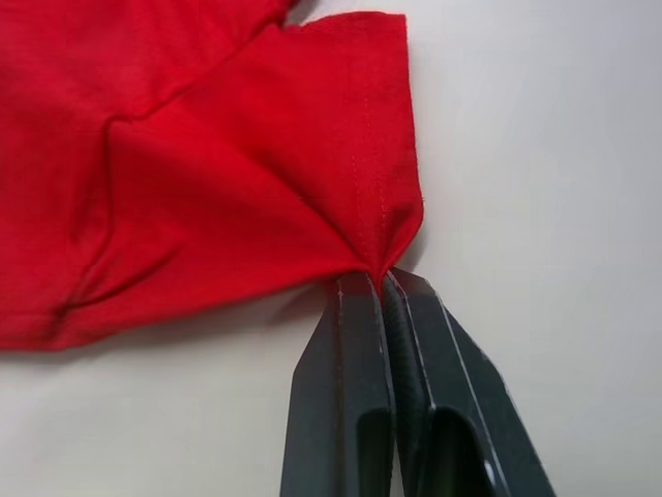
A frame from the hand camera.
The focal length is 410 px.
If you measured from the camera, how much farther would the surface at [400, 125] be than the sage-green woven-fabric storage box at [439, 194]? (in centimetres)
Not in the image.
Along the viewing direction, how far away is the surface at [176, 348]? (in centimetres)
10.5
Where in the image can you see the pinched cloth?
[377, 258]
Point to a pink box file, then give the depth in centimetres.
No pink box file in view.
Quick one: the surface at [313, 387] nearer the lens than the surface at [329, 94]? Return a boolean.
True
